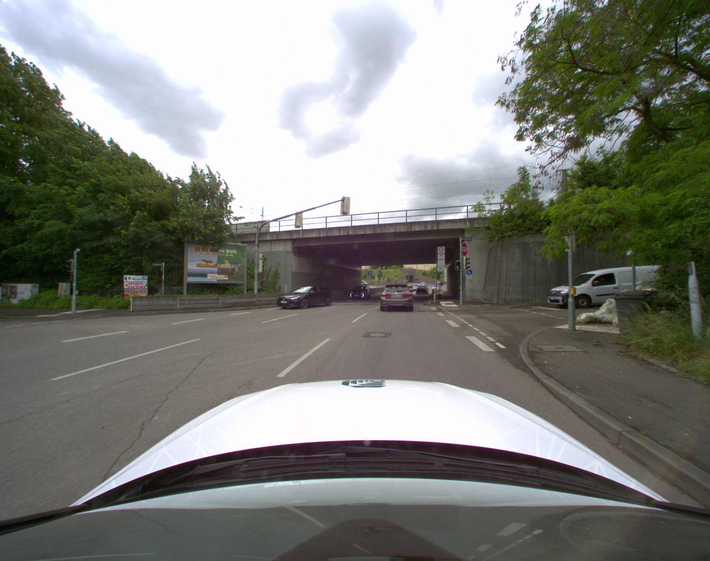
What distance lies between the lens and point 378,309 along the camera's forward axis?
15390 millimetres

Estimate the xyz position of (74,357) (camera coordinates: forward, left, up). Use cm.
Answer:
(551, 591, -160)

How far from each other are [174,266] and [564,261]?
974 inches

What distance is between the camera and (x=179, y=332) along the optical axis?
8.25 meters

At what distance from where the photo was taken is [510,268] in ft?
55.4

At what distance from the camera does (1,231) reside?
17.8m

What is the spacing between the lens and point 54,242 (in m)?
18.1

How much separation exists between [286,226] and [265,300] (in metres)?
8.45

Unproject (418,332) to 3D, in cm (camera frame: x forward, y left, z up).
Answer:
(787, -174, -156)

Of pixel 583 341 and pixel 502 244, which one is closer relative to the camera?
pixel 583 341

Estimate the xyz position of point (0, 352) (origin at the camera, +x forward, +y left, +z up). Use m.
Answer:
(5.91, 8.00, -1.62)

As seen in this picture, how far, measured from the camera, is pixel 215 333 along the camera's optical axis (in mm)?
7964

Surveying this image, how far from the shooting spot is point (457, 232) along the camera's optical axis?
20.6m

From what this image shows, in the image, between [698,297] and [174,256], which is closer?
[698,297]

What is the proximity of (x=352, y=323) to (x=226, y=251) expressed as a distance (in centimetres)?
1320

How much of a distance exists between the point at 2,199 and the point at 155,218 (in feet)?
28.5

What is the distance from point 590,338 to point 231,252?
19820 mm

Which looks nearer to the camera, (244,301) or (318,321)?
(318,321)

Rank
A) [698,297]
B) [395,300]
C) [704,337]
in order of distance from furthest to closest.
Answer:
[395,300] → [698,297] → [704,337]

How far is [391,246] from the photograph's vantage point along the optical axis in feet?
82.0

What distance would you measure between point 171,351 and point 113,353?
1153 mm

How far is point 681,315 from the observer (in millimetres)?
5108

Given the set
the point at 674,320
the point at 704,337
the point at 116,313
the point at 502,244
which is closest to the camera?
the point at 704,337
